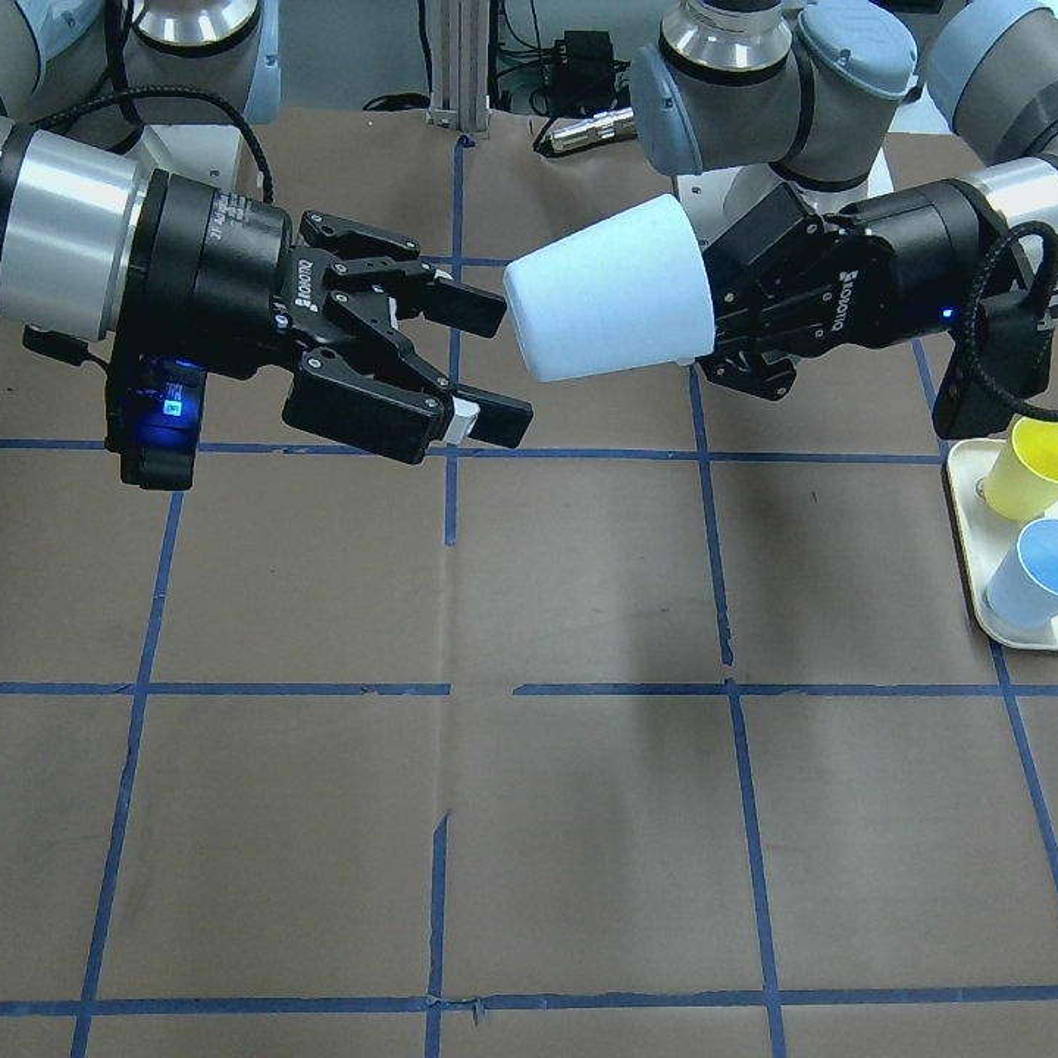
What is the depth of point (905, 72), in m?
0.933
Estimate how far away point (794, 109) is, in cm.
93.6
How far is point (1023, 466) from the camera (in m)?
0.906
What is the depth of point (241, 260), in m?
0.406
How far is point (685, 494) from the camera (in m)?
0.956
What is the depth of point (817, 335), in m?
0.534
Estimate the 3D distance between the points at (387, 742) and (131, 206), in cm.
52.6
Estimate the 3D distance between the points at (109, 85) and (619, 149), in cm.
54.5
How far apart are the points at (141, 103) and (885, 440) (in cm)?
76.8
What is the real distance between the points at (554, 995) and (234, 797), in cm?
28.7
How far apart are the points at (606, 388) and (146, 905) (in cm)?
60.9
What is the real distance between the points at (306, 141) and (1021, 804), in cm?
99.1
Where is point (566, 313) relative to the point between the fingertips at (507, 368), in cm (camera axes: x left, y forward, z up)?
-2.7, -2.6, 2.0
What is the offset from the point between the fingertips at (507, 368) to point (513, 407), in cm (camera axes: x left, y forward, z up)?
-0.4, -4.4, -2.5
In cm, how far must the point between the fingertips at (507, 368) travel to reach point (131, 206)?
17.8
